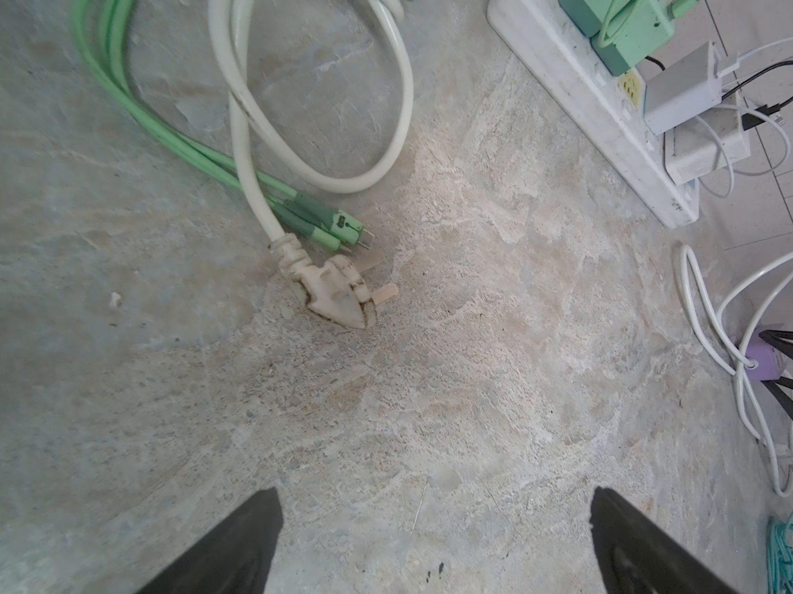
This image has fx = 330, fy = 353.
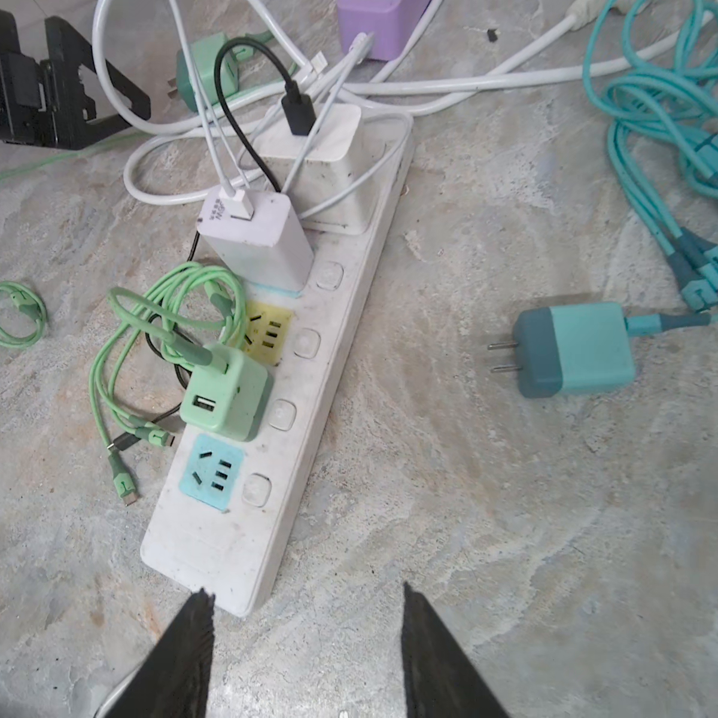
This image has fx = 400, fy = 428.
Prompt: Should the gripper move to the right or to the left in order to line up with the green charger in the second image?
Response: left

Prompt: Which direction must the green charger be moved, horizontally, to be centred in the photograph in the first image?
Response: left

